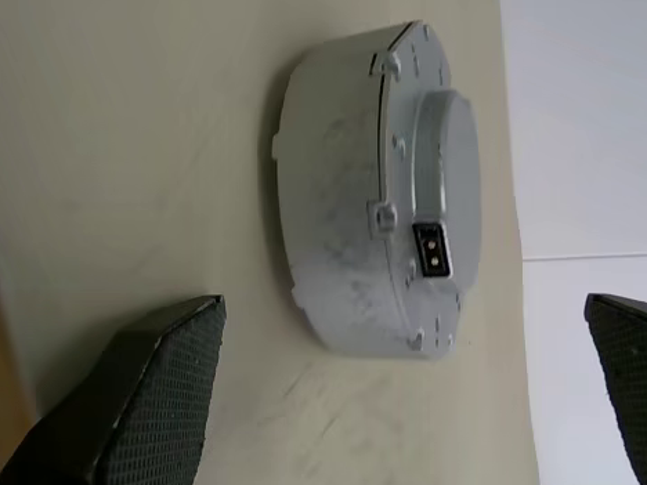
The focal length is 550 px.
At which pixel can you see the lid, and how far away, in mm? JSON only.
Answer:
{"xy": [419, 181], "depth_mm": 118}

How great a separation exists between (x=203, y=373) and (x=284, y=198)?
0.043 metres

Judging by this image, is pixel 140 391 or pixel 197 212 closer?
pixel 140 391

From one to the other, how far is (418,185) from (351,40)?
0.039 metres

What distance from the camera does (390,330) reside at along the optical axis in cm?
12.3

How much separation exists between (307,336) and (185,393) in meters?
0.061

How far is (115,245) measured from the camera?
8.5 cm

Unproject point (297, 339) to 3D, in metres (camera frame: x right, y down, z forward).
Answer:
(-0.006, 0.024, 0.134)

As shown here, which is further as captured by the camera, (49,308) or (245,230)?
(245,230)

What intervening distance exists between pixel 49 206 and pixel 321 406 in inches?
3.70

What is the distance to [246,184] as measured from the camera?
120 millimetres

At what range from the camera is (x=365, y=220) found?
108 millimetres

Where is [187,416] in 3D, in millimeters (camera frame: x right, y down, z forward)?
(-20, 26, 80)

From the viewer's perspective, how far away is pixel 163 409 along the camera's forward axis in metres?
0.072

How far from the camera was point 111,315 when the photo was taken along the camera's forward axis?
0.273 feet

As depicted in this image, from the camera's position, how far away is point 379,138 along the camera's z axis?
107mm

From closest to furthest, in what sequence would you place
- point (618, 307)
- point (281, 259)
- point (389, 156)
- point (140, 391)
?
point (140, 391) < point (618, 307) < point (389, 156) < point (281, 259)

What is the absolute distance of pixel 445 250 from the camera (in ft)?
0.404
